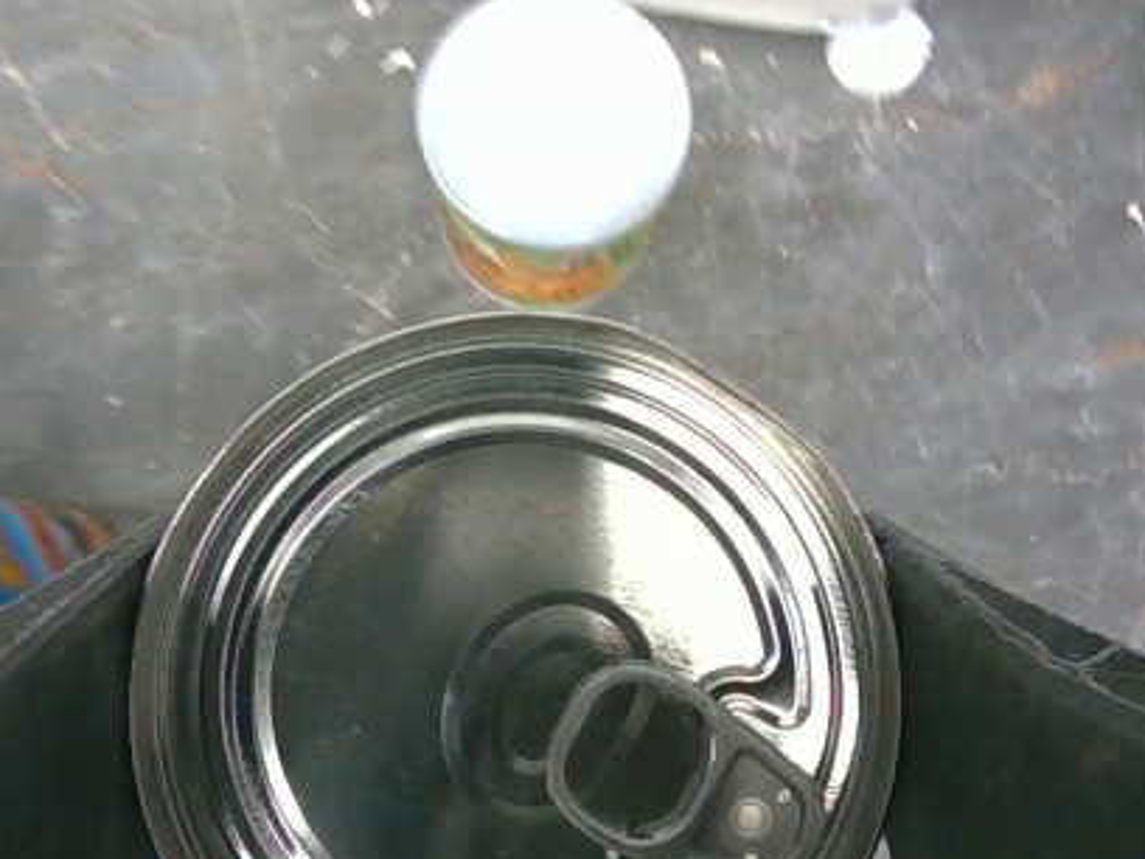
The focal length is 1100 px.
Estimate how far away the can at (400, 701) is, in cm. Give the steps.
True size: about 8.1 cm
Edge pixels: (133, 701), (896, 701)
Size in pixels = 896 - 133 = 763 px
Distance = focal length * true size / size in pixels = 1100 * 8.1 / 763 = 11.7 cm
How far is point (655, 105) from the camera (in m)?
0.297
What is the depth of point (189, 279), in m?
0.379
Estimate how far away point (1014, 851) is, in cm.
9.3
